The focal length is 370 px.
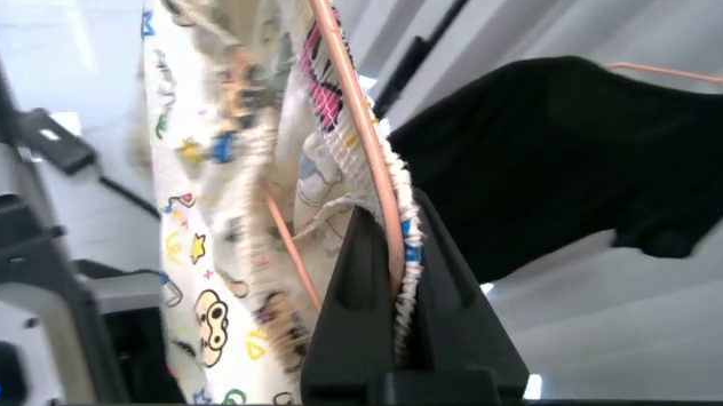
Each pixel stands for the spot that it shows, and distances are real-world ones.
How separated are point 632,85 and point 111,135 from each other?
4.273ft

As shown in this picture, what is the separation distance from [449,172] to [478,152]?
61 millimetres

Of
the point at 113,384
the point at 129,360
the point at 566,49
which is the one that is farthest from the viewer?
the point at 566,49

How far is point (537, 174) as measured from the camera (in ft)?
1.793

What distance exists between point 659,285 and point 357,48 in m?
1.350

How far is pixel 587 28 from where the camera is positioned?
2.962 ft

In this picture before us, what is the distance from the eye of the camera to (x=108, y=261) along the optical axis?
3.239 feet

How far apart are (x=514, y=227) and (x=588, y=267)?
1.827ft

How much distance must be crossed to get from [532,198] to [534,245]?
0.131 metres

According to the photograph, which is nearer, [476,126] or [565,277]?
[476,126]

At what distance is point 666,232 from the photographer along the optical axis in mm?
569

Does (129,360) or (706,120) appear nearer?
(706,120)

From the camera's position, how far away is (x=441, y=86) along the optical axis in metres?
1.304

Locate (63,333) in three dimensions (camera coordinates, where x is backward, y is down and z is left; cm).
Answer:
(-27.1, 9.9, 22.5)

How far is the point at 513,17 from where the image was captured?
104.9cm

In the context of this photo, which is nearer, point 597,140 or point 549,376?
point 597,140

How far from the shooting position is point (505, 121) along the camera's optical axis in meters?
0.498

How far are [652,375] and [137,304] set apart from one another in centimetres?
127.1

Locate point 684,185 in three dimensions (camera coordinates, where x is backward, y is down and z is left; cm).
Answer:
(-50.5, -2.4, -44.7)

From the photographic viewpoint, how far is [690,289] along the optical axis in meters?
0.836

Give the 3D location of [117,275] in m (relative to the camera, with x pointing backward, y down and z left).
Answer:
(-0.801, 0.159, 0.540)

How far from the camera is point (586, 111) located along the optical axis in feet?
1.504

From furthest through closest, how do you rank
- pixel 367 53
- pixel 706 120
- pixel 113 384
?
pixel 367 53 → pixel 706 120 → pixel 113 384
